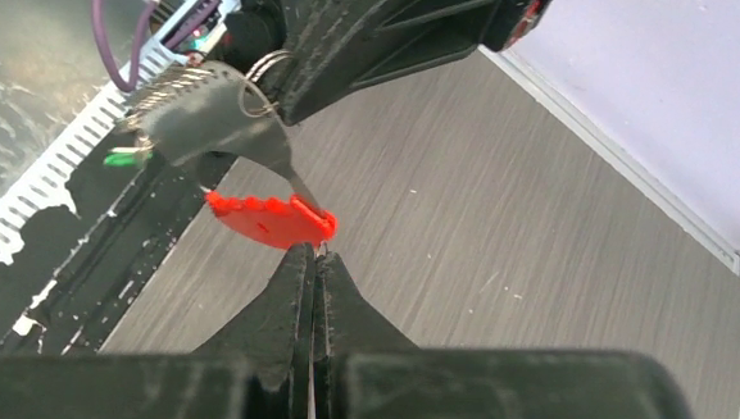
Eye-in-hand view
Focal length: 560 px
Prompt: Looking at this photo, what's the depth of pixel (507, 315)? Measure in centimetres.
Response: 61.1 cm.

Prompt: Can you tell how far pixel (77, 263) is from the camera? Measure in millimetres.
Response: 421 mm.

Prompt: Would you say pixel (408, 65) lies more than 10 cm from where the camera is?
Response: Yes.

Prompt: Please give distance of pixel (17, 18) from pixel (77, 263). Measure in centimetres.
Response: 21.5 cm.

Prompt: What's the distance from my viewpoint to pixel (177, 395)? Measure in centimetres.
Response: 3.3 cm.

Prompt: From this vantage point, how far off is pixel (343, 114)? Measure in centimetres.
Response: 57.1 cm.

